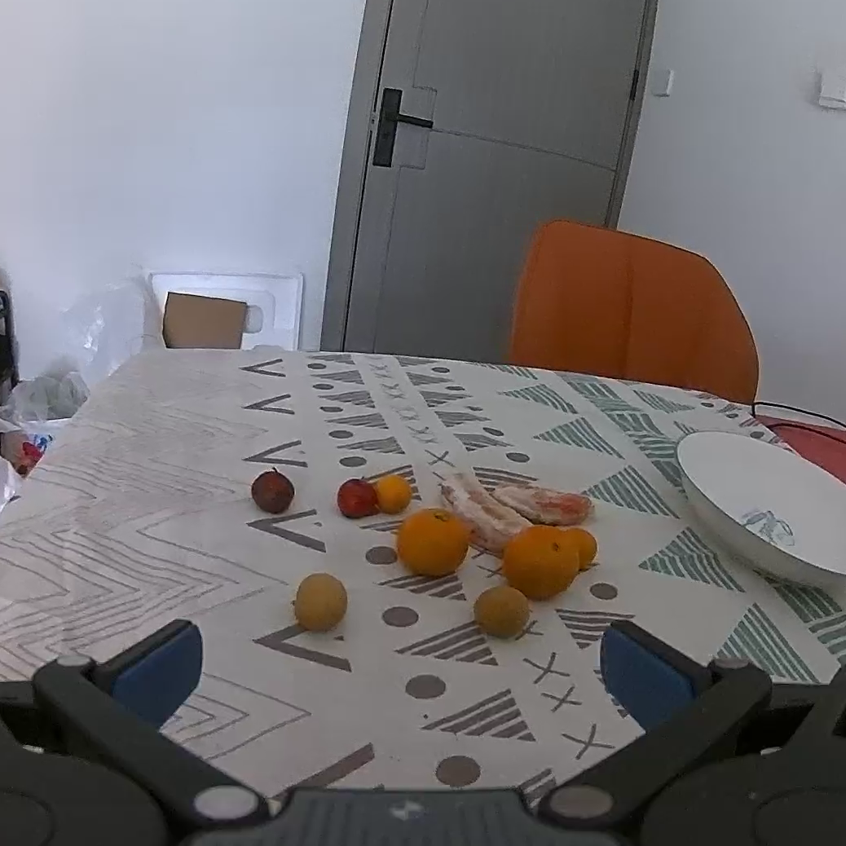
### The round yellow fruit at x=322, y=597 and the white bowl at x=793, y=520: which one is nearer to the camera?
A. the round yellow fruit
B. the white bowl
A

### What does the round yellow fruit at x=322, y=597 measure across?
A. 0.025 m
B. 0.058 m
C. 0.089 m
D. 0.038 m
A

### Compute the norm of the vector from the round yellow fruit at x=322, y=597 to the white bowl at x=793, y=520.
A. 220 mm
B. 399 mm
B

